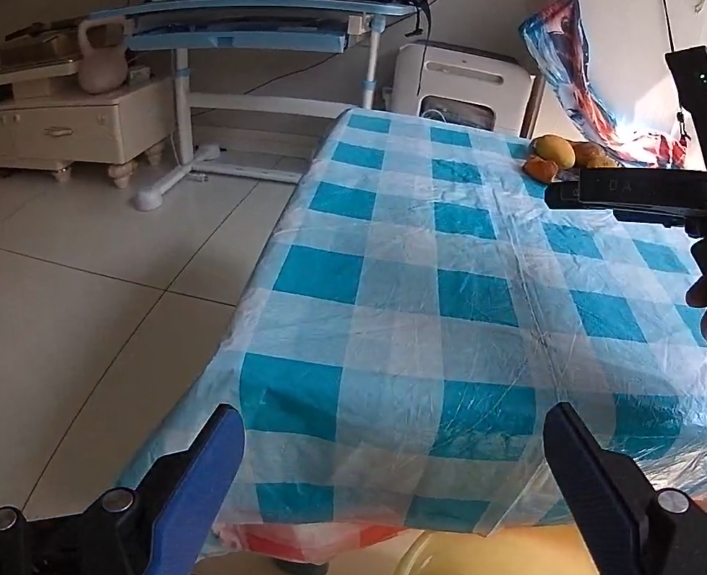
The distance from the camera to the point at x=376, y=238 minus the distance to the point at x=661, y=500 comes out to 0.287 m.
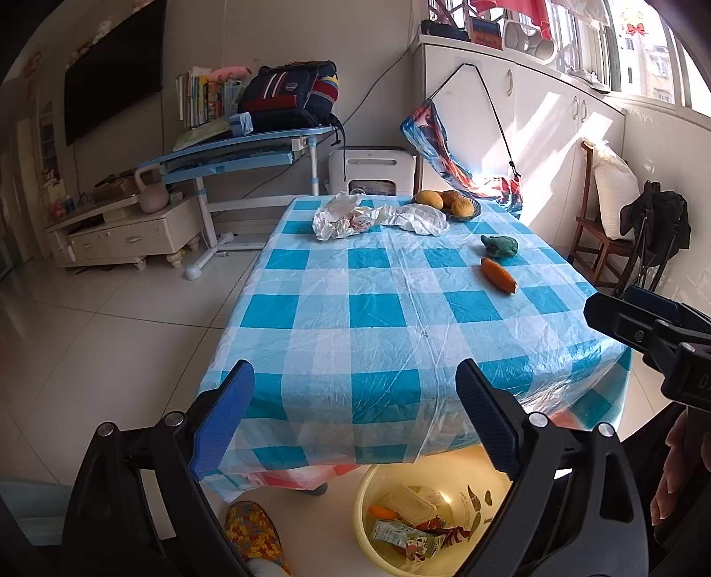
The distance from the camera to the point at x=318, y=91 minus the distance to the point at x=236, y=305 comes out to 0.459 m.
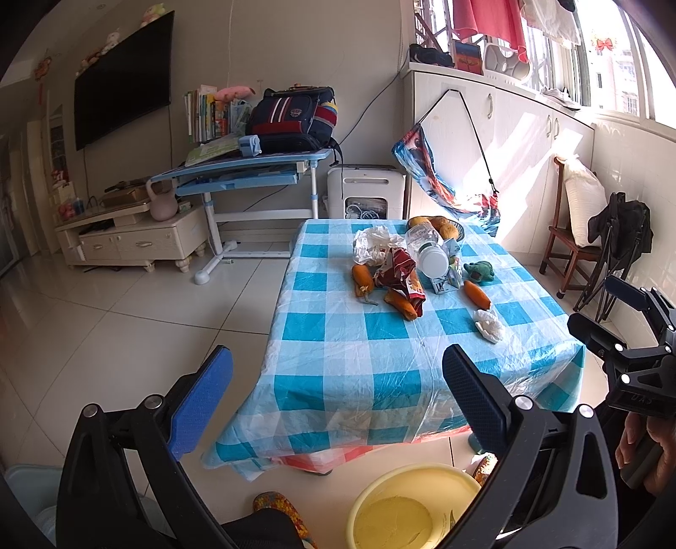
The distance from the camera to the point at x=149, y=367 minus the distance to the point at x=388, y=332 comes out to 0.413 m.
